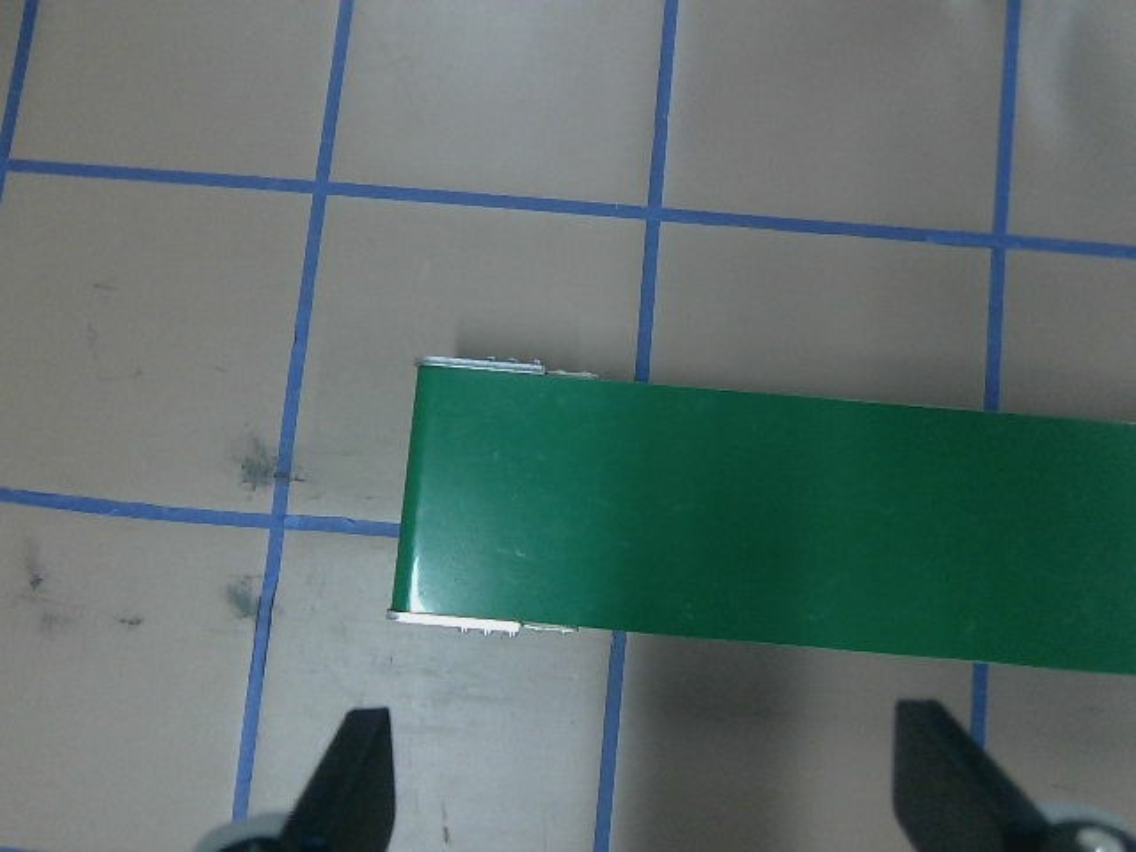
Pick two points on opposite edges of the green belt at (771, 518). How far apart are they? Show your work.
True size ≈ 14.7 cm
Opposite edges: (763, 641), (780, 397)
Size in the image = √((780 − 763)² + (641 − 397)²) = 245 px
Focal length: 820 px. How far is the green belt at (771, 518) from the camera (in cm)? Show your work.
Distance = focal length × true size ÷ size in the image = 820 × 14.7 ÷ 245 = 49.2 cm
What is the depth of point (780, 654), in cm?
55.6
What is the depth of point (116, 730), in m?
0.56
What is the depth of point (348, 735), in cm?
13.3
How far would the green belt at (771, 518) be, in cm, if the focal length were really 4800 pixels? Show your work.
Distance = focal length × true size ÷ size in the image = 4800 × 14.7 ÷ 245 = 288.0 cm
